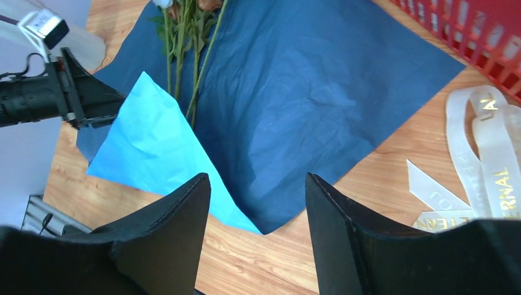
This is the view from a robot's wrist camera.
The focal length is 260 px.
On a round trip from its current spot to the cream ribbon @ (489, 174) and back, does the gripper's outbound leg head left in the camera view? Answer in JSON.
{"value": "no"}
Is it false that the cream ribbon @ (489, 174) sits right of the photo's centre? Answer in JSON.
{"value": "no"}
